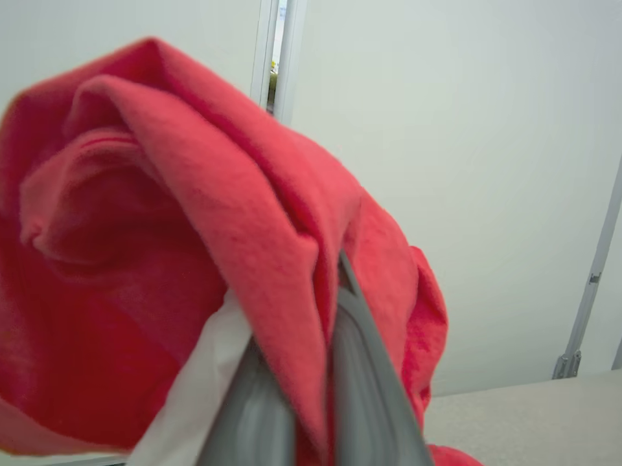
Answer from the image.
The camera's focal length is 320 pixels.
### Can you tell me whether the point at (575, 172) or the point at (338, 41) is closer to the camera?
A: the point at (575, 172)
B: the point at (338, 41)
B

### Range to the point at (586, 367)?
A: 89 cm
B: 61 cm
A

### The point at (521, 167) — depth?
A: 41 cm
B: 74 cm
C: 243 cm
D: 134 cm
B

